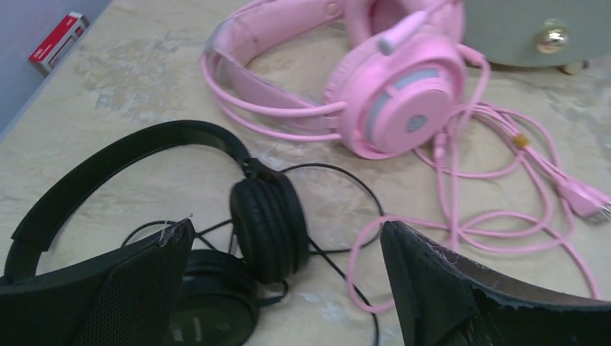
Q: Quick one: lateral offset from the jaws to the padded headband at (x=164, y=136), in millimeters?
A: Left 108 mm.
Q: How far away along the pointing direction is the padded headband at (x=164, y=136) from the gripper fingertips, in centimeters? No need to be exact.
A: Roughly 11 cm.
